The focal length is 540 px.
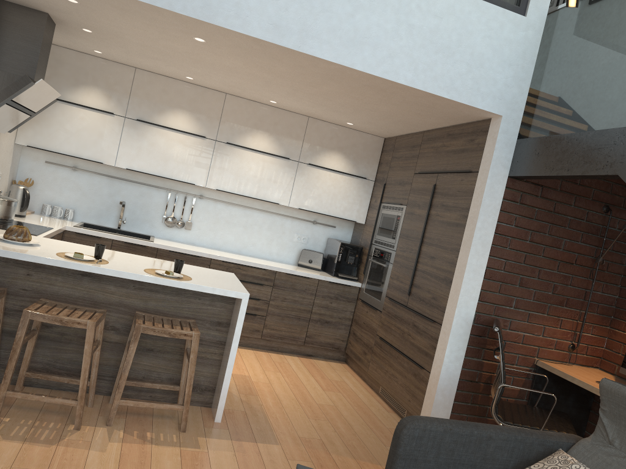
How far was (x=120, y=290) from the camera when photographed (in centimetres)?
344

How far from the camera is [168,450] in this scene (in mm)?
2947

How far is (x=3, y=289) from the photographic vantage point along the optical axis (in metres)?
3.17

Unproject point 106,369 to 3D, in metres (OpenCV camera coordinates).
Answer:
(-1.32, 0.86, 3.46)

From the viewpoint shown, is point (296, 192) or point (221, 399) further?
point (296, 192)

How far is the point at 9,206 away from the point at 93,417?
1862mm

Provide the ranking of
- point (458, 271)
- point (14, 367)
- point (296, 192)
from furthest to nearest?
1. point (296, 192)
2. point (458, 271)
3. point (14, 367)

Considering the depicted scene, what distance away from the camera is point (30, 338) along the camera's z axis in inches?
120

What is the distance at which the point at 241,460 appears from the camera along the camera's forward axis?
303cm

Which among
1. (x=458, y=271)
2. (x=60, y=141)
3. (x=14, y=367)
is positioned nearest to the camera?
(x=14, y=367)

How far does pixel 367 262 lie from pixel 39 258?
3.25 metres

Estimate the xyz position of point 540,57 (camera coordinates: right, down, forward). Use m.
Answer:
(1.62, -1.26, 3.85)

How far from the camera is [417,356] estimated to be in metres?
4.22

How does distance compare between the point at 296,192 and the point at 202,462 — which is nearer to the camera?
the point at 202,462

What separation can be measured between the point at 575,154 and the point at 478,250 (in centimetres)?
93

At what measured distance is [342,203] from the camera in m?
5.73

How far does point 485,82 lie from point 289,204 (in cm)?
245

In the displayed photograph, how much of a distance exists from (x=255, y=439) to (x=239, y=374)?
3.92 feet

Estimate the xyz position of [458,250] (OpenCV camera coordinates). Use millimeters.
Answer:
(1067, 119, 3966)

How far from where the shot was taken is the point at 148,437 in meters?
3.05

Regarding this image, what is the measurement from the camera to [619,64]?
10.3 feet

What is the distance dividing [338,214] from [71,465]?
3689mm

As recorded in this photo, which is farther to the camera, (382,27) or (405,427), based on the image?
(382,27)
